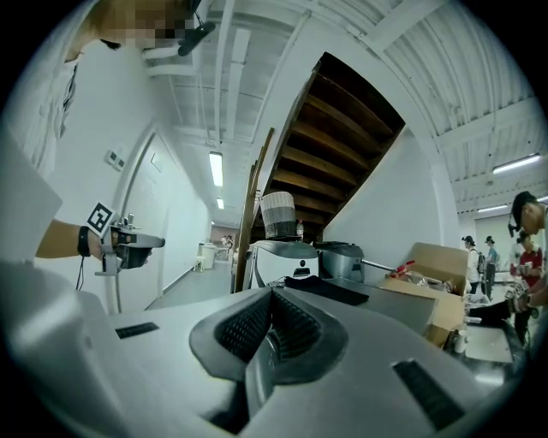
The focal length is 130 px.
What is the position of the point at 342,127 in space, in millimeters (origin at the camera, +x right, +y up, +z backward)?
(700, 984, -1070)

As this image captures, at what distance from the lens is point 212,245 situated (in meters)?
3.740

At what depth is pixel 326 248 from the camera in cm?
140.1

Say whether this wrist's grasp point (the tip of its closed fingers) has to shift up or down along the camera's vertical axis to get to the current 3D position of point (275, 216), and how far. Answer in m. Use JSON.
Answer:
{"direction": "up", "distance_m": 0.108}

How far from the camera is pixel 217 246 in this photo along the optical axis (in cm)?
388.3

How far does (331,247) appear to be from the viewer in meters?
1.357

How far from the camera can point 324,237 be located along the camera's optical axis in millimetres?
2223

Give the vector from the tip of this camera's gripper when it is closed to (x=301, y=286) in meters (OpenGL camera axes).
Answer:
(0.138, -0.254, -0.466)

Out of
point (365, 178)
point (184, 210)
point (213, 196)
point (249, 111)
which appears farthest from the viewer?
point (213, 196)

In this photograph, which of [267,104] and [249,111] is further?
[249,111]

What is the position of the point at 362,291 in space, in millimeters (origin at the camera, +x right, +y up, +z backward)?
(422, -333, -504)

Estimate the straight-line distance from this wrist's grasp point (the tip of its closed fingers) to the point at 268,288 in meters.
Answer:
0.006

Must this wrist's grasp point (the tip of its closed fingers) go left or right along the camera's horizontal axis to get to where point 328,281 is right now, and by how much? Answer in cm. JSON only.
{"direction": "right", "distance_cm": 31.9}

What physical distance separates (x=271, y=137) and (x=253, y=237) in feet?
4.869

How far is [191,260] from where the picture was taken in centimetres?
304.4

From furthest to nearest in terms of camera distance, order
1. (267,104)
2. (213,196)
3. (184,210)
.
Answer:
(213,196) → (184,210) → (267,104)

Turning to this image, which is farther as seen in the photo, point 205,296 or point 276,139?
point 205,296

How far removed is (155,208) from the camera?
1277 millimetres

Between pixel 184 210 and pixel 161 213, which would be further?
pixel 184 210

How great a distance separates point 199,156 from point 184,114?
116.2 centimetres

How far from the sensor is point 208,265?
3.638 m

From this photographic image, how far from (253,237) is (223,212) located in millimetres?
2406

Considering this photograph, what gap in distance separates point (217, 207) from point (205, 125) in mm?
3001

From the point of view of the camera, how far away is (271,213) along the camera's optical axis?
1219 millimetres

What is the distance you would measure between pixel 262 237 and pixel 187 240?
1915mm

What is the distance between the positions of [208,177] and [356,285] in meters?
3.577

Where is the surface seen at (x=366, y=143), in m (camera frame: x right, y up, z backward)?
(1.088, 0.936, -1.205)
